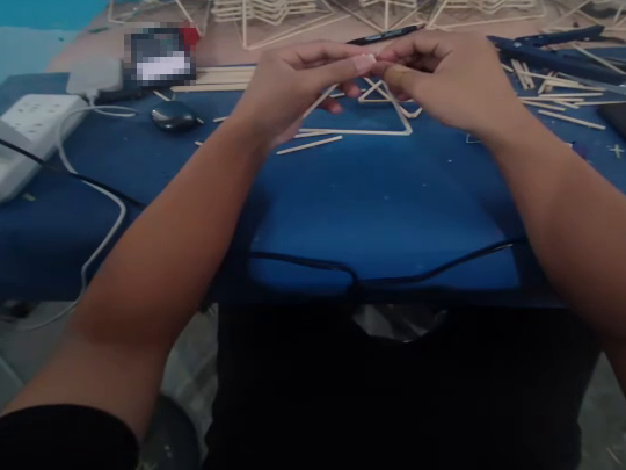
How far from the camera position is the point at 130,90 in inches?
18.47

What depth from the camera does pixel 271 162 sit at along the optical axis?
15.09 inches

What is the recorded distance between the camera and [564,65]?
408 millimetres

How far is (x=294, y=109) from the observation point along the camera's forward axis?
0.272 m

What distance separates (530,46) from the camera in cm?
42.6

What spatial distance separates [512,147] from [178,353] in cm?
114.1

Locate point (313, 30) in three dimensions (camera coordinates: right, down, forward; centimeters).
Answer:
(0.0, -41.6, 51.1)

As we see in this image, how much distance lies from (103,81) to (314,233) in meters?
0.403

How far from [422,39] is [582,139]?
23.9 cm

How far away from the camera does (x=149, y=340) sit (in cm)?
30.8

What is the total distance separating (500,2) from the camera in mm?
454

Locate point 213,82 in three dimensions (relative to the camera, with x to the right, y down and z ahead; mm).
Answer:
(-135, -271, 470)

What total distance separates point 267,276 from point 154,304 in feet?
0.360

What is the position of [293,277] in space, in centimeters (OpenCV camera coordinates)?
(-1.7, 5.2, 37.6)

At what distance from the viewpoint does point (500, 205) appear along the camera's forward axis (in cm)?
33.1

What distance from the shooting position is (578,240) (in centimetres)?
26.7
